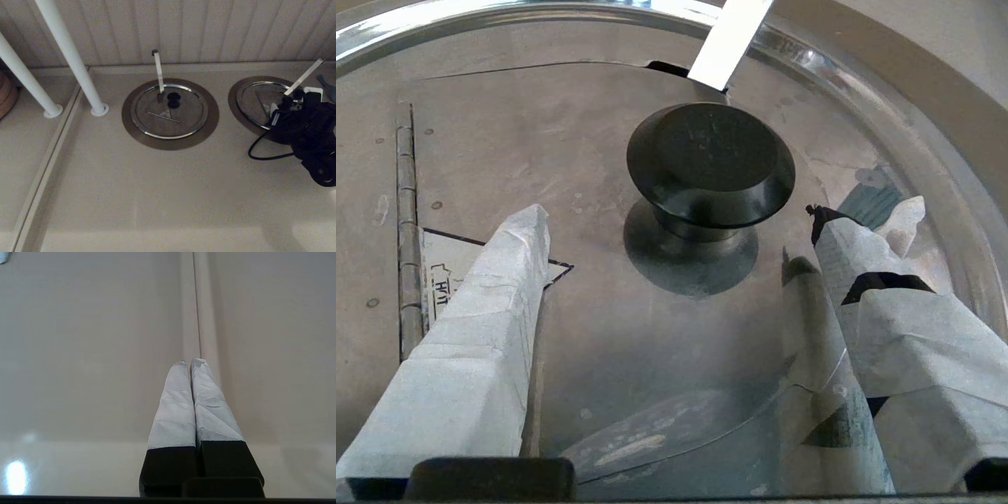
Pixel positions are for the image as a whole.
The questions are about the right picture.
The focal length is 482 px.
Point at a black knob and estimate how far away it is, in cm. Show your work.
Position in the image: (710, 162)
Endpoints: (635, 186), (786, 146)
Apparent size = √((786 - 635)² + (186 - 146)²) = 156 px
Physical size ≈ 4.0 cm
Depth = focal length × physical size / apparent size = 482 × 4.0 / 156 = 12.4 cm
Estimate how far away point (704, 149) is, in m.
0.122
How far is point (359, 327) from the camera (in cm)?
11.7
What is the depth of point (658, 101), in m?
0.166
